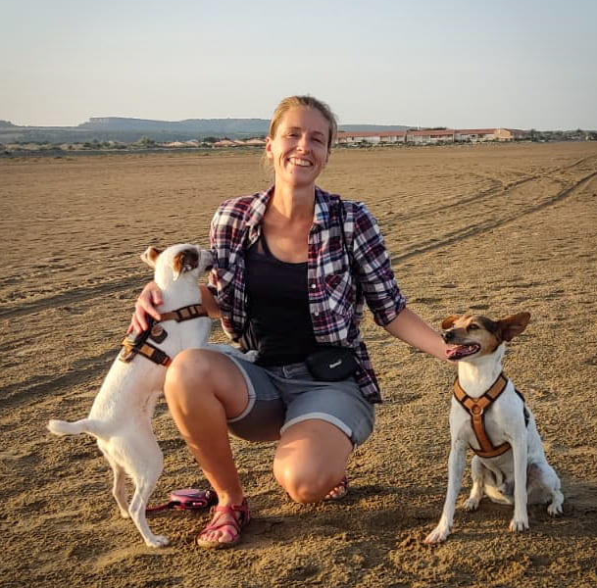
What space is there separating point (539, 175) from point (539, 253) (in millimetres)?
15315

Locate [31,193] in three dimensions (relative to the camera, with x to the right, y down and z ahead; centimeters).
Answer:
(-782, -295, 2047)

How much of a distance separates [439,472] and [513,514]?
20.8 inches

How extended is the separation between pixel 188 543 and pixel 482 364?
5.41ft

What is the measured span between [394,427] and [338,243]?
1459mm

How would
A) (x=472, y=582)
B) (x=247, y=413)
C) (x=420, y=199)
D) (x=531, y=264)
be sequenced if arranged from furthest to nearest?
(x=420, y=199), (x=531, y=264), (x=247, y=413), (x=472, y=582)

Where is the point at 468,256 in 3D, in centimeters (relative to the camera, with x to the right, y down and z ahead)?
(237, -53, 975)

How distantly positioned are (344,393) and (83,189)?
19826mm

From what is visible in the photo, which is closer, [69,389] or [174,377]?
[174,377]

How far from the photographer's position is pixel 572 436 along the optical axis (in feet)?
13.8

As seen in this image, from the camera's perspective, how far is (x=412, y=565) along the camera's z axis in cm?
304

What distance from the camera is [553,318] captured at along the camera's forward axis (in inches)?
258

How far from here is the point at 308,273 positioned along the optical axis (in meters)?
3.54

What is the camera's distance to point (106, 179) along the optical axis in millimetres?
25728

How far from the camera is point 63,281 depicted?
28.5ft

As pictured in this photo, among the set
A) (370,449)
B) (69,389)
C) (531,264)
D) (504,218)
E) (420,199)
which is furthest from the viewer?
(420,199)

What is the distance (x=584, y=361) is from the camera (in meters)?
5.38

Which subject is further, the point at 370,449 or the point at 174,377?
the point at 370,449

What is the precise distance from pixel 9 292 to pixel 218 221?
525 cm

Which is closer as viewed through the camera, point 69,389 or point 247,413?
point 247,413

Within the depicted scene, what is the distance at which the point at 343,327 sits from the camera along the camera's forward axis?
3569 millimetres

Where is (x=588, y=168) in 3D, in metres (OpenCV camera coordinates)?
(11.47, -4.98, 27.58)

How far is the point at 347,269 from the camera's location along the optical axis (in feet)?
11.8
